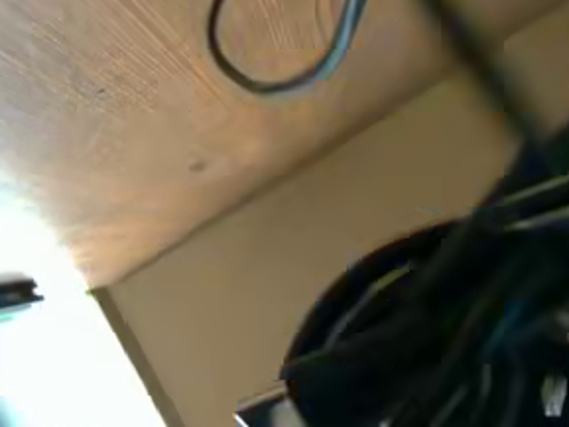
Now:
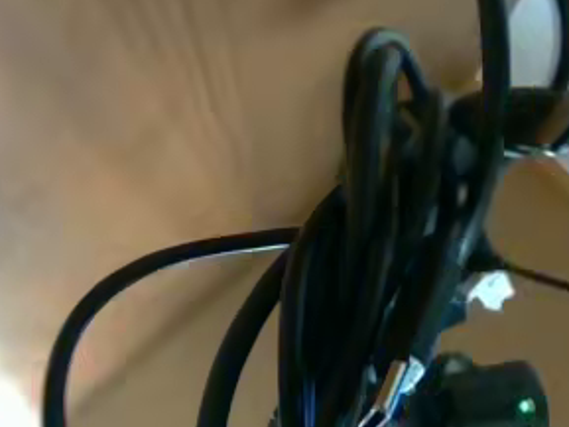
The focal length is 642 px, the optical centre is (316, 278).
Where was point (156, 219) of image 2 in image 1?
[239, 113]
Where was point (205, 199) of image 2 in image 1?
[294, 95]
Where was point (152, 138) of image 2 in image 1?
[257, 30]
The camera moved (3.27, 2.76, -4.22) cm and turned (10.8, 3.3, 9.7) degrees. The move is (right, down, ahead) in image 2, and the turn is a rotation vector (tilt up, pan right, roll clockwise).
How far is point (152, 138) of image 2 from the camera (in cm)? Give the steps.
Same point in image 1: (257, 30)
Lens distortion: small
Corrected for the turn = (257, 30) rotated by (-10.8, -3.3, -9.7) degrees = (194, 175)
Disparity in x = 194 - 152 = 42 px
Pixels from centre = 194 - 316 = -122 px
Depth = (focal length × move right - pixels from centre × move ahead) / disparity = (642 × 3.27 - (-122) × (-4.22)) / 42 = (2099.34 - 514.84) / 42 = 1584.5 / 42 = 37.7 cm
